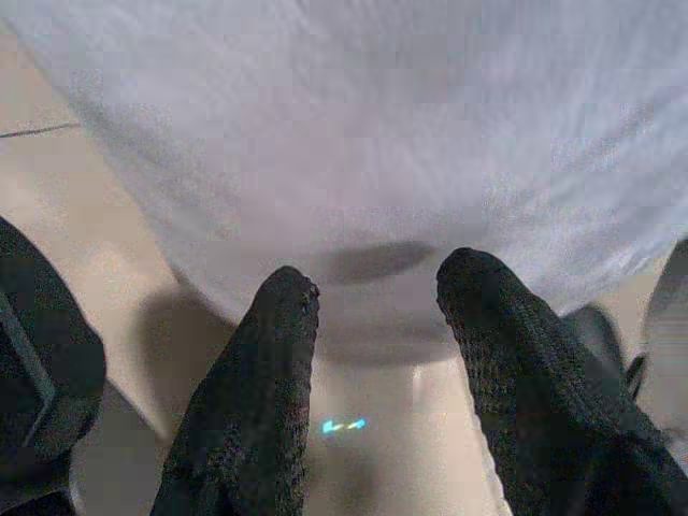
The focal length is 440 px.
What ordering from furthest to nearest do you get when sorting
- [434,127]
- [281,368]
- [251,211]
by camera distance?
[251,211], [434,127], [281,368]

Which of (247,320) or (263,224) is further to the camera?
(263,224)

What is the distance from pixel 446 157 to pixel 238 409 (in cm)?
6.6

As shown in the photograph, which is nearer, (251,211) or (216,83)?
(216,83)

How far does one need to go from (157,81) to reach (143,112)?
1.1 cm

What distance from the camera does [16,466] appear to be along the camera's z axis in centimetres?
12.6

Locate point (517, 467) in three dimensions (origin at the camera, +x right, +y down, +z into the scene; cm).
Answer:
(2.6, 3.2, 6.7)

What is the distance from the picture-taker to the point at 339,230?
0.388 feet

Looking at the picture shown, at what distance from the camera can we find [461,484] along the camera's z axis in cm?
45.4

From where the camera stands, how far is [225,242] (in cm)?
14.6

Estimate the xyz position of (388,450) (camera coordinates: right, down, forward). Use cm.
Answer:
(4.2, 20.1, 45.2)

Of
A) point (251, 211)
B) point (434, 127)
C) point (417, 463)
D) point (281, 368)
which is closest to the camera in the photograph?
point (281, 368)

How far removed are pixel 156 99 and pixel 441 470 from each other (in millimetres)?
462

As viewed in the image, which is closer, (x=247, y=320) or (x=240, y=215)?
(x=247, y=320)

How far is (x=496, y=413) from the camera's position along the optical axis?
7.3 centimetres

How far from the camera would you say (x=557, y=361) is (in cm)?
6.4

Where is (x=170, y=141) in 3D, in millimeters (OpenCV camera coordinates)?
(-43, -28, 106)

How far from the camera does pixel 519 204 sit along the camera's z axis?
0.107m

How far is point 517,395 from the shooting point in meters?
0.067

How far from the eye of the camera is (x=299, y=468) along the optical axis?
0.072 meters

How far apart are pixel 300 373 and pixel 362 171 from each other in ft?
0.162

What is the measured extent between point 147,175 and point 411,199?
7.6 cm

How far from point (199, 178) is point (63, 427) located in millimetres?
93
